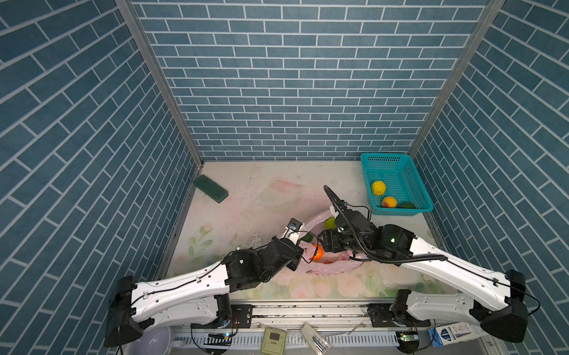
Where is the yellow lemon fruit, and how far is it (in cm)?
(378, 187), 105.4 cm
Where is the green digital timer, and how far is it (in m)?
(274, 341), 0.691 m
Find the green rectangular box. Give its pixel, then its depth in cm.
(217, 193), 110.1 cm
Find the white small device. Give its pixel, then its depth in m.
(317, 342), 0.688 m
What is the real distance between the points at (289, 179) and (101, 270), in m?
0.798
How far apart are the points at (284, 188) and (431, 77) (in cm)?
81.7
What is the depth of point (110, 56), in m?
0.672
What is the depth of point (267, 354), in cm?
67.6
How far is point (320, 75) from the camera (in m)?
0.903
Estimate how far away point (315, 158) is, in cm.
127.5
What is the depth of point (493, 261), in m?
0.732
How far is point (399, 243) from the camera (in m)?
0.483
